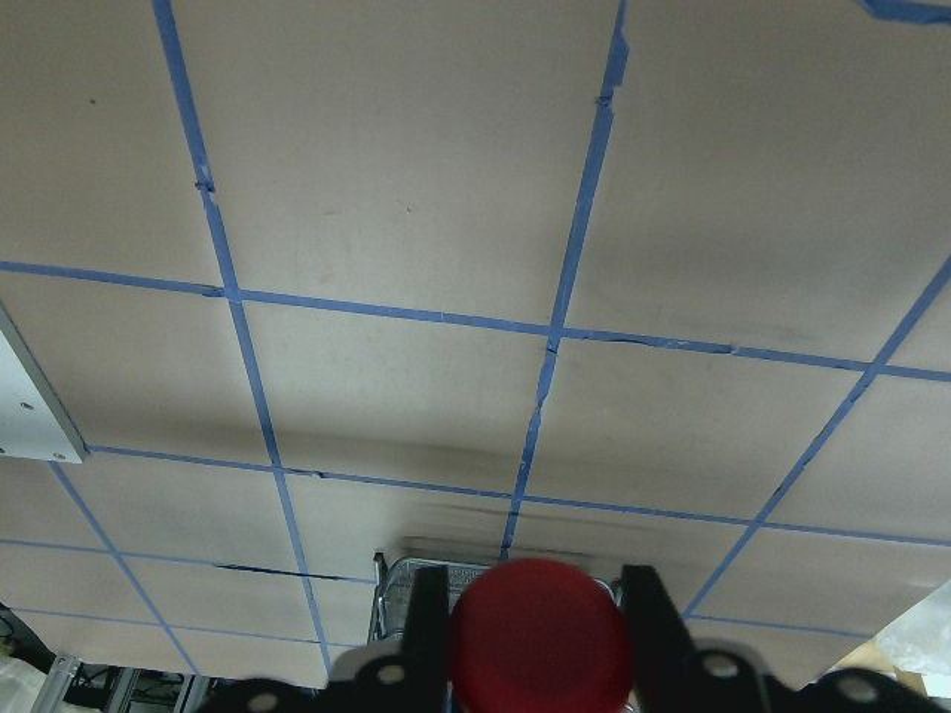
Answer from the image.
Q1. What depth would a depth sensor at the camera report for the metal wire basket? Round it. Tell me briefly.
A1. The camera is separated from the metal wire basket by 77cm.

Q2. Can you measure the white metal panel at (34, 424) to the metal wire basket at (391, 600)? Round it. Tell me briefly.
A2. The white metal panel at (34, 424) and the metal wire basket at (391, 600) are 40cm apart.

